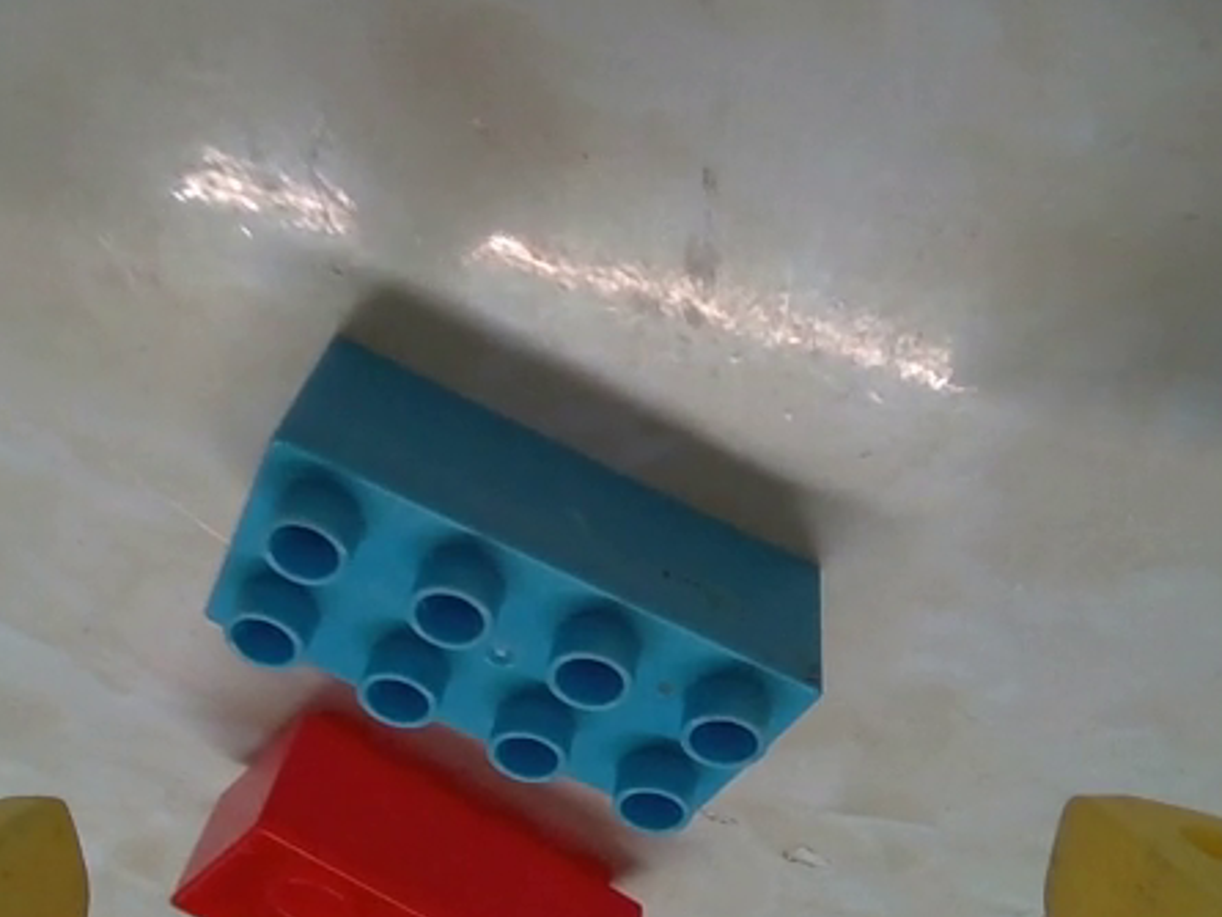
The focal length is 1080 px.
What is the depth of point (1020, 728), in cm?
14.1
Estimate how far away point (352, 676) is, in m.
0.13
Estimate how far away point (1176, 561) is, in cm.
12.0
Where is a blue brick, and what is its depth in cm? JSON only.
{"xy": [429, 553], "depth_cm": 11.2}
